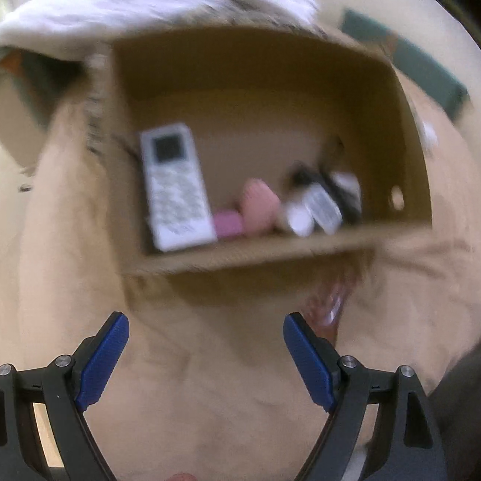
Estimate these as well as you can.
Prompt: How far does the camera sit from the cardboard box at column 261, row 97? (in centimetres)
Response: The cardboard box at column 261, row 97 sits about 22.2 centimetres away.

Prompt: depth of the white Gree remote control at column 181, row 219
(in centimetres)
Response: The camera is 17.9 centimetres from the white Gree remote control at column 181, row 219.

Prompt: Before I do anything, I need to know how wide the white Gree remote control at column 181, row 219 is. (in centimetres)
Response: The white Gree remote control at column 181, row 219: about 4.9 centimetres.

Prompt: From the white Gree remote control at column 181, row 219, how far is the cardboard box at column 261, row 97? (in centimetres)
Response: I'd say 18.2 centimetres.

